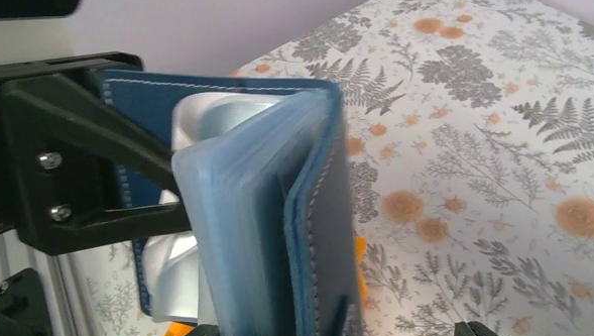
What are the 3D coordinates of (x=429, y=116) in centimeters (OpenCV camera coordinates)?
(16.1, -6.2, 51.9)

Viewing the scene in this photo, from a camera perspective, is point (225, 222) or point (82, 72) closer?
point (225, 222)

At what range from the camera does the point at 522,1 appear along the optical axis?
2.056ft

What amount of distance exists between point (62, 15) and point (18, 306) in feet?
1.324

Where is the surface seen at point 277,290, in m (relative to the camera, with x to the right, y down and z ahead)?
(-0.004, 0.026, 0.092)

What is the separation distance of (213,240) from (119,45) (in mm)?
595

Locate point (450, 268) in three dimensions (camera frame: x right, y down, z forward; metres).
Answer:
(0.143, 0.094, 0.389)

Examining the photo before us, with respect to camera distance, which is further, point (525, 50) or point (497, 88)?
point (525, 50)

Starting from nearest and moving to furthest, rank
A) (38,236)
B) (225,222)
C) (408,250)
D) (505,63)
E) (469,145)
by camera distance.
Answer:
(225,222) < (38,236) < (408,250) < (469,145) < (505,63)

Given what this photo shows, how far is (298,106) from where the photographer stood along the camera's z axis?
0.393 ft

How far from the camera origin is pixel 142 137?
151mm

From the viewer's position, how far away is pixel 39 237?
0.169 m

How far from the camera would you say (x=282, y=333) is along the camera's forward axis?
0.093 m

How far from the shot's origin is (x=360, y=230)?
43.8cm

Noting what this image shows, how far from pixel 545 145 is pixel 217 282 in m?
0.466

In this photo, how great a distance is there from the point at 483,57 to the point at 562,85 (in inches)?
4.22

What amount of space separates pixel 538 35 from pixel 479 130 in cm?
19.9

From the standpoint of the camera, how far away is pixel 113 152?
0.151m

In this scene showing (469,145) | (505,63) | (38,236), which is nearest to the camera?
(38,236)

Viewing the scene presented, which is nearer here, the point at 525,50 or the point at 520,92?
the point at 520,92

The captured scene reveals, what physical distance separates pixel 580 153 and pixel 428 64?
228 mm

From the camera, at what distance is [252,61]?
0.723 meters

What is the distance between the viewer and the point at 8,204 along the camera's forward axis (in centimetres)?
17.6
